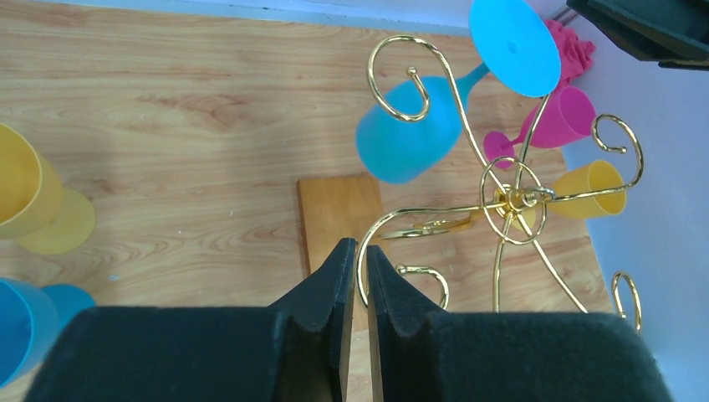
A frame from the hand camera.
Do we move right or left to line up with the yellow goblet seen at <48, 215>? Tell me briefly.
Confirmed: left.
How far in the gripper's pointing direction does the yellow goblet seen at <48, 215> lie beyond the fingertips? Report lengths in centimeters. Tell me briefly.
9.3 centimeters forward.
